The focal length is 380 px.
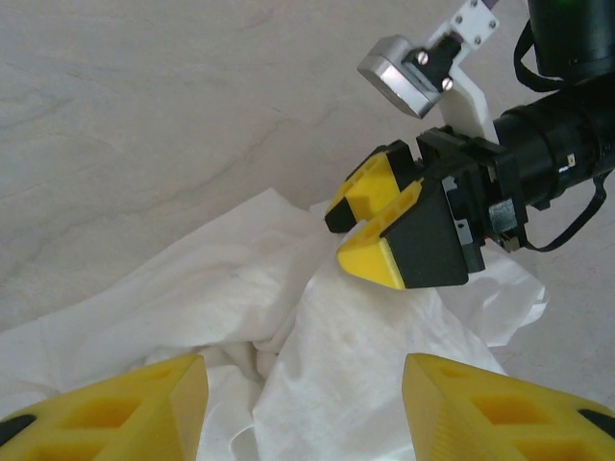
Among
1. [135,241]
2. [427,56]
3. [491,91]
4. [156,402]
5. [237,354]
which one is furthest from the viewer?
[491,91]

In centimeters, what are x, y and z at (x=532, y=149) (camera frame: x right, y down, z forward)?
(12.5, -4.5, 20.2)

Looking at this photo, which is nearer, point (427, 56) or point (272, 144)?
point (427, 56)

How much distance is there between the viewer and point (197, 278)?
0.885 ft

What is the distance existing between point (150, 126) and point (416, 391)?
33.2 centimetres

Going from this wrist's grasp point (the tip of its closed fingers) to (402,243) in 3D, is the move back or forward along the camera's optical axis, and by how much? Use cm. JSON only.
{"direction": "forward", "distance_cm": 9.6}

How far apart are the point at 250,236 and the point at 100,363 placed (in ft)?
0.46

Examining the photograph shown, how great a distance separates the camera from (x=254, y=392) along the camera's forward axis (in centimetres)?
23.5

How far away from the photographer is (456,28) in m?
0.18

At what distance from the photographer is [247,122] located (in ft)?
1.21

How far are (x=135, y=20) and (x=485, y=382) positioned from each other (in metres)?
0.44

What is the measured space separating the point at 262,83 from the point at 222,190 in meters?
0.13

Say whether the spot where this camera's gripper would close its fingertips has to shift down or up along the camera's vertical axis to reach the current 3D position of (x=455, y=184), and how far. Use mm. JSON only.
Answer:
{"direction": "up", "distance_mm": 58}

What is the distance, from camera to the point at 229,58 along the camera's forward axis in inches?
15.29

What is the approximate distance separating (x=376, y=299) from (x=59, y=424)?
196 mm

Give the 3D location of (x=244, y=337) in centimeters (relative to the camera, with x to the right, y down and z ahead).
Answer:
(-3.8, 7.0, 25.0)

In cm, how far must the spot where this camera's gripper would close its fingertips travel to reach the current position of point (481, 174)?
13.9

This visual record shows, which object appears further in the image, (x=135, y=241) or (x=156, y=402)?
(x=135, y=241)

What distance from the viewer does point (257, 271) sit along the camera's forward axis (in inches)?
10.05

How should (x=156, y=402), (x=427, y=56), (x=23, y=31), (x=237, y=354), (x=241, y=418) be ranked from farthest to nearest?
(x=23, y=31) > (x=237, y=354) > (x=241, y=418) > (x=427, y=56) > (x=156, y=402)

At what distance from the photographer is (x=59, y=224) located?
0.968 feet

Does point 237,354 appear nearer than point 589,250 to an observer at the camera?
Yes

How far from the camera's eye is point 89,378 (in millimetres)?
260

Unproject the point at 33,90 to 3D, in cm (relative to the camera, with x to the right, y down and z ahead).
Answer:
(-23.4, -12.3, 32.4)

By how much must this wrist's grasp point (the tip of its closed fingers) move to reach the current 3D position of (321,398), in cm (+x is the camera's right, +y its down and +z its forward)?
(1.1, 6.2, 12.6)

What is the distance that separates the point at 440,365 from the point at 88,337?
269mm

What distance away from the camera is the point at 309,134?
0.38 m
